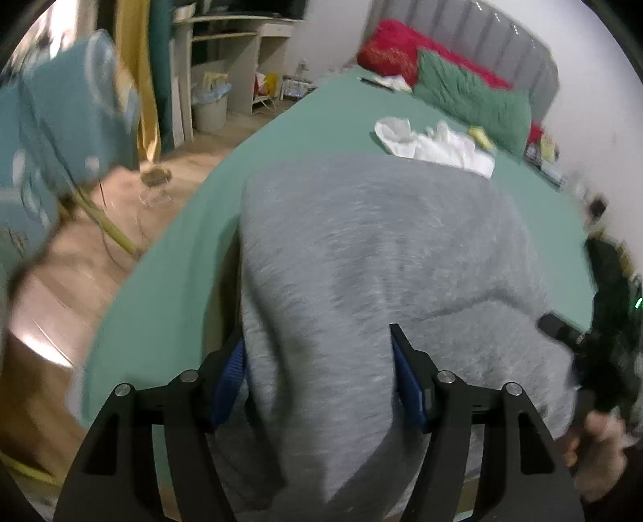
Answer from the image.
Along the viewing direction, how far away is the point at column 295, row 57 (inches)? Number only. 57.6
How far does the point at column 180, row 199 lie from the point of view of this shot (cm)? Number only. 105.1
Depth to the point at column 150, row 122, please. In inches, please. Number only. 36.0
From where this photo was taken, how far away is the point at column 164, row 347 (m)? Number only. 0.169
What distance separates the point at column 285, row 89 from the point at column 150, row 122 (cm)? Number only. 127.9
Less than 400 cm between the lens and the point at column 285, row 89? Yes
